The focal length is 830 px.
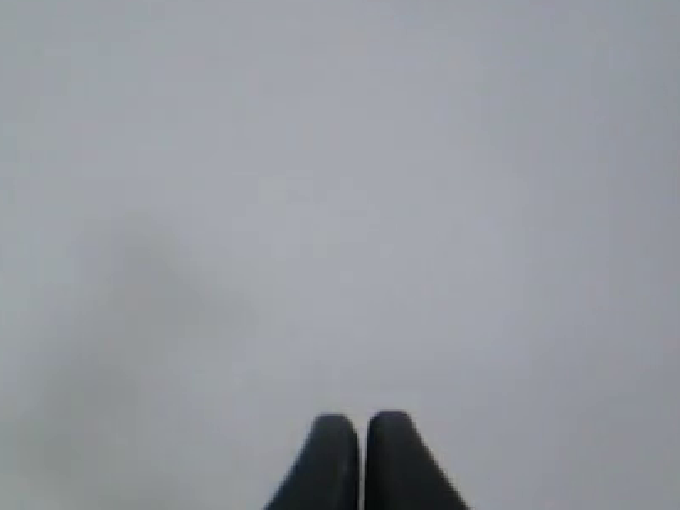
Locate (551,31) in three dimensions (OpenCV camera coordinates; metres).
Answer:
(0.147, -0.156, 0.574)

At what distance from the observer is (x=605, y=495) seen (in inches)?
26.02

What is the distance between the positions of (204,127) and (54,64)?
0.126 metres

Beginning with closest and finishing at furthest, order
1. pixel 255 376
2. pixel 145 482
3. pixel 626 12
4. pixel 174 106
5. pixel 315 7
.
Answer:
pixel 626 12
pixel 315 7
pixel 174 106
pixel 255 376
pixel 145 482

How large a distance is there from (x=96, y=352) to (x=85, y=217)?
0.385ft

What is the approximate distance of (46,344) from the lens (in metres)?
0.723

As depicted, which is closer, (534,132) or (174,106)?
(534,132)

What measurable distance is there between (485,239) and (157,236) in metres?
0.263

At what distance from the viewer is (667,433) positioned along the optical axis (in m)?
0.637

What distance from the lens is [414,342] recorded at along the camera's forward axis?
65.8 cm

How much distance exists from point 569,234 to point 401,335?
0.153m

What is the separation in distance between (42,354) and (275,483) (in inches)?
9.01

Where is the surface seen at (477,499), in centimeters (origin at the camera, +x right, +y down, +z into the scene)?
(11.3, 20.1, 68.4)

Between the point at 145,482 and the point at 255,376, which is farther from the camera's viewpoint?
the point at 145,482

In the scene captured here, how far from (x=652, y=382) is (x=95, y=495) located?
19.19 inches

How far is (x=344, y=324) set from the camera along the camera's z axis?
665mm

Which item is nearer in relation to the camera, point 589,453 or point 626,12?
point 626,12

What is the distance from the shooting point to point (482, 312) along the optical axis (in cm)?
64.0

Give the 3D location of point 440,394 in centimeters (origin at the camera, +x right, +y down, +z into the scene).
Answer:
(8.1, 11.2, 66.6)

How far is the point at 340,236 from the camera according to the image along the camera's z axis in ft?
2.119

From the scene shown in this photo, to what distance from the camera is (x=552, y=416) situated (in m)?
0.652

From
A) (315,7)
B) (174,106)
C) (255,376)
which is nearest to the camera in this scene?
(315,7)

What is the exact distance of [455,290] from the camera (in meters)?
0.640
